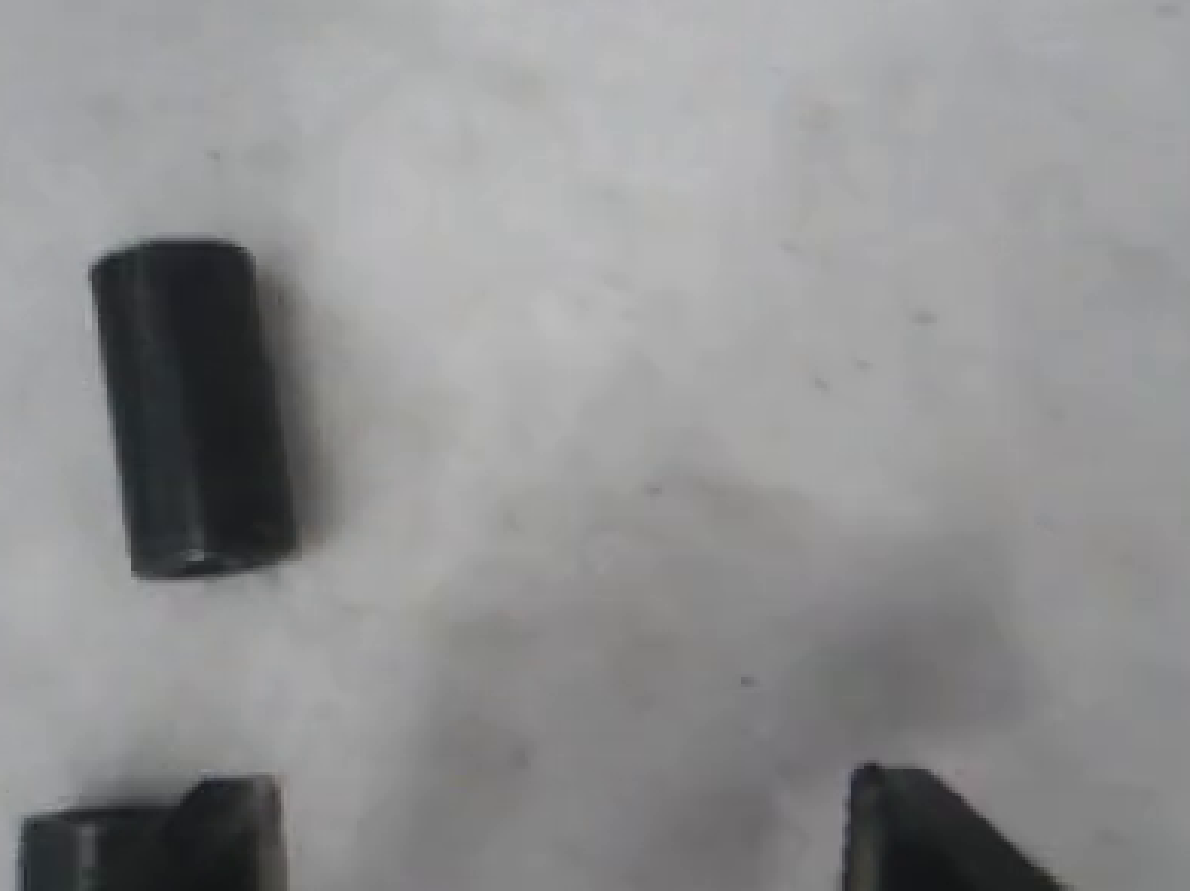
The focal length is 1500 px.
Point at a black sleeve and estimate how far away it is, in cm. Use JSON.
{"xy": [193, 407], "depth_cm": 13.4}
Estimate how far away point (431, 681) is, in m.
0.146
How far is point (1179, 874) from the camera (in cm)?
14.7
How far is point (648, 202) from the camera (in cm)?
14.9
